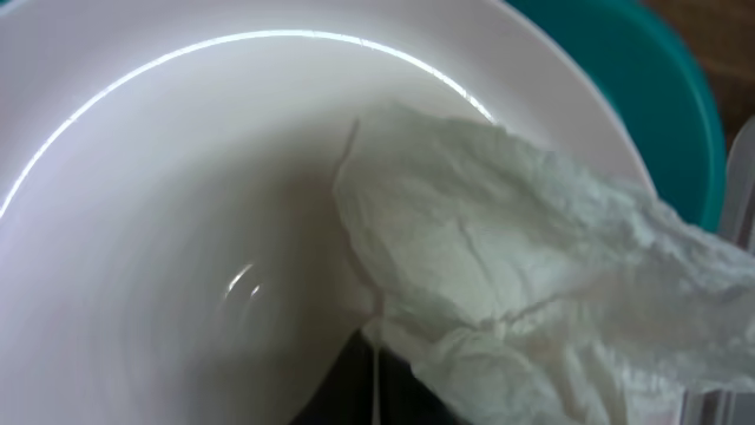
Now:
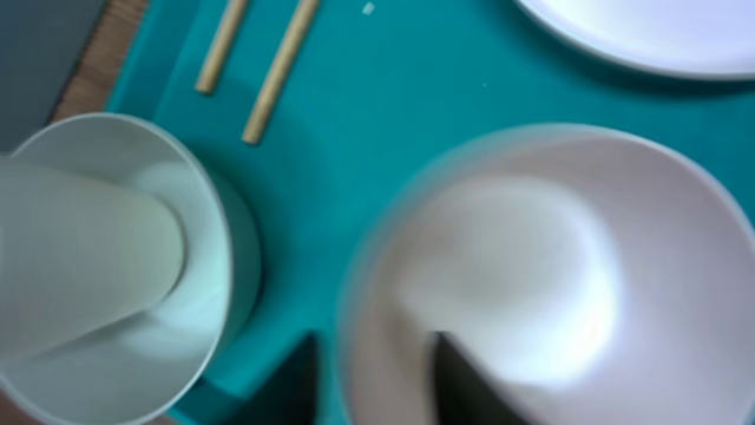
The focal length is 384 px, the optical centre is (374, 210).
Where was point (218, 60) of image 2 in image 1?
out of view
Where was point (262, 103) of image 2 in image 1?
out of view
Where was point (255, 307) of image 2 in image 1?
out of view
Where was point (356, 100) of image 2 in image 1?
out of view
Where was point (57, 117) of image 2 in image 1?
out of view
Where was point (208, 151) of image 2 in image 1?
out of view
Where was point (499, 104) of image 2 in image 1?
out of view
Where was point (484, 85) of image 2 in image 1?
out of view
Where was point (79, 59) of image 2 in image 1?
out of view
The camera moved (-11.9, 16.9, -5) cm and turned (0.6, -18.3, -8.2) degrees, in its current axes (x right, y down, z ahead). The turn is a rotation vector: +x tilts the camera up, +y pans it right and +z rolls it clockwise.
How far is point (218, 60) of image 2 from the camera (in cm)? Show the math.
In image 1: out of view, so can't triangulate
Depth ≈ 19.0 cm
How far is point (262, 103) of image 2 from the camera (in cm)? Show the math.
In image 1: out of view, so can't triangulate
Depth ≈ 18.3 cm
